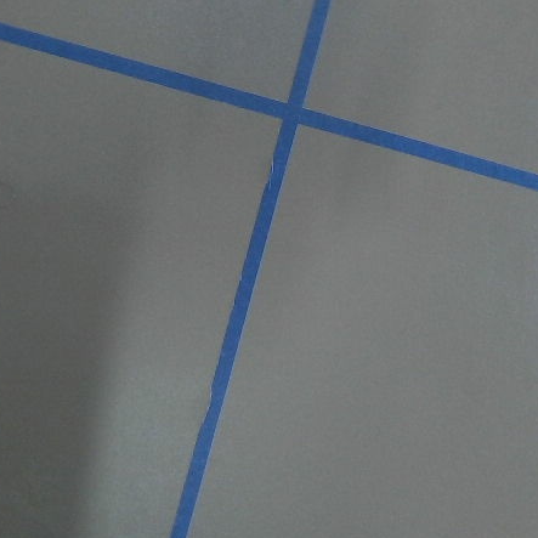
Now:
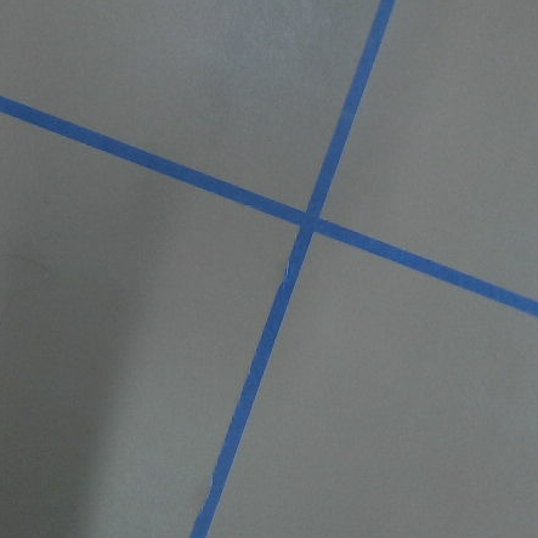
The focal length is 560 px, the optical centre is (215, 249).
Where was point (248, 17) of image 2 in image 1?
out of view
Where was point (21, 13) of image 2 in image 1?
out of view
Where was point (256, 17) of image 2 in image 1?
out of view
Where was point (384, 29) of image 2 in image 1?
out of view
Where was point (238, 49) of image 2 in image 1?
out of view
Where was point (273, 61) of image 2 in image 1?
out of view
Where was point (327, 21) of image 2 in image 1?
out of view
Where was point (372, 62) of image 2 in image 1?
out of view
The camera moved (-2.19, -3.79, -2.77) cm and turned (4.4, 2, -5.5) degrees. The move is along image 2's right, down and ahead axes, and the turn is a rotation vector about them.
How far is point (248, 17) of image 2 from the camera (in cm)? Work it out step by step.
Same point in image 1: out of view, so can't triangulate
Depth by eye: about 37.4 cm
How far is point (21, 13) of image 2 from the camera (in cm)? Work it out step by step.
Same point in image 1: out of view, so can't triangulate
Depth by eye: about 36.0 cm
